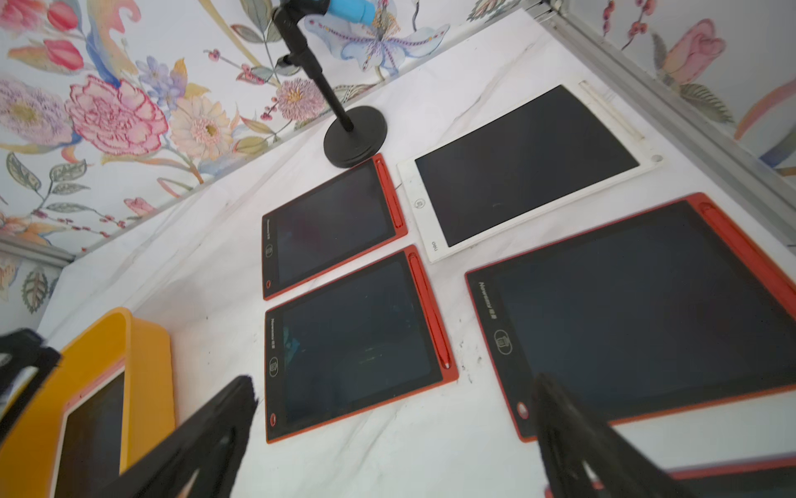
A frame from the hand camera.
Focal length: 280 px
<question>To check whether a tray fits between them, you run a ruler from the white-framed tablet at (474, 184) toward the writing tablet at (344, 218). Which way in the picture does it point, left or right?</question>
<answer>left</answer>
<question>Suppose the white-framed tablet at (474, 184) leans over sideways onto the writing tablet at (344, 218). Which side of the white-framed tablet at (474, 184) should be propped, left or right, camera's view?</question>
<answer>left</answer>
